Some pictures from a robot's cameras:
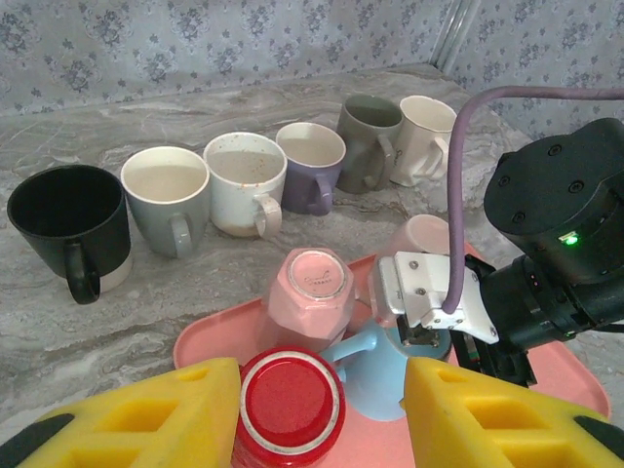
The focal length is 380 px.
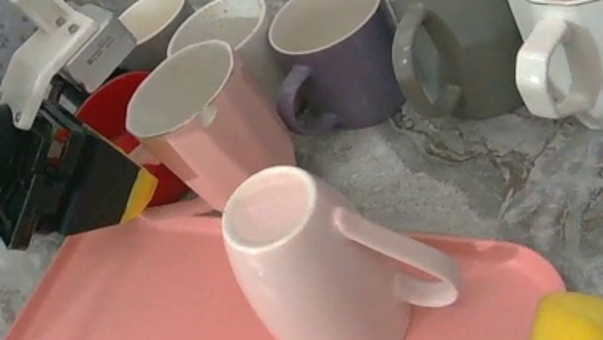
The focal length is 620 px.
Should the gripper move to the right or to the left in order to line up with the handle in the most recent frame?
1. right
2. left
1.
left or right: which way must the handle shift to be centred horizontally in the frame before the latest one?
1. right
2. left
1.
